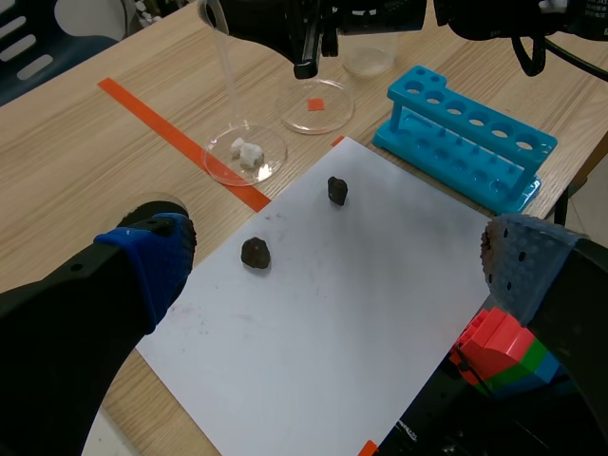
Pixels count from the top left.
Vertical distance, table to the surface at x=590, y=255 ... 23 centimeters
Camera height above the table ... 30 centimeters
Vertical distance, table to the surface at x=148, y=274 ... 22 centimeters
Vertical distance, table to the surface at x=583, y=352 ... 22 centimeters
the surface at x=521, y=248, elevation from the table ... 22 centimeters
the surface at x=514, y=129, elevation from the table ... 7 centimeters
